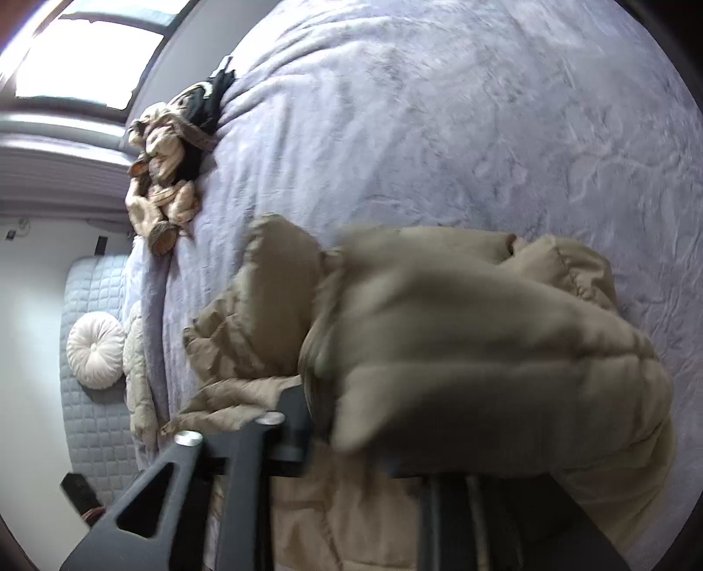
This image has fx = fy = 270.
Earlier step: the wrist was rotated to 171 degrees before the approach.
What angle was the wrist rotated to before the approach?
The wrist was rotated to 171 degrees.
How much farther than the point @ x=462, y=330 is the spot at pixel x=379, y=142 from the camera? Roughly is fine.
15 cm
What is the true 3D distance from the spot at pixel x=359, y=440 to the point @ x=462, y=330? Roughly is fine.
4 cm
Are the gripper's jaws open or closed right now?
They look open.
Need depth of the spot at pixel x=231, y=330 from the camera. Roughly is fine.
24 cm
Taking the spot at pixel x=470, y=121 as the closer one, how much farther is the spot at pixel x=203, y=347? Roughly is fine.
12 cm
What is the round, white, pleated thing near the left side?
A round cushion.
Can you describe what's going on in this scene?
A black gripper is reaching over a puffy khaki garment that looks like a padded jacket, lying on a bed with a pale lavender-grey cover. Part of the garment is blurred, as if it is moving. Beyond it are a bundle of brown and dark items, a quilted headboard with a round white cushion, and a bright window.
